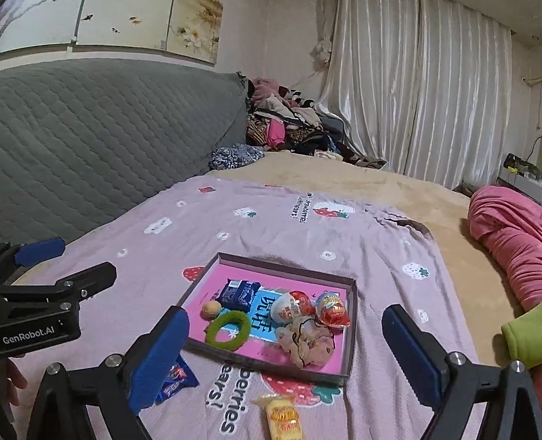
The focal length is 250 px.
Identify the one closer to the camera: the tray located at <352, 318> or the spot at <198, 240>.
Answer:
the tray located at <352, 318>
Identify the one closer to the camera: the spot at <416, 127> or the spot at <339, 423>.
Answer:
the spot at <339, 423>
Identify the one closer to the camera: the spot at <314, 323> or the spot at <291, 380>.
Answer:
the spot at <291, 380>
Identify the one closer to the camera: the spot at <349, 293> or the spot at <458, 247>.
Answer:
the spot at <349, 293>
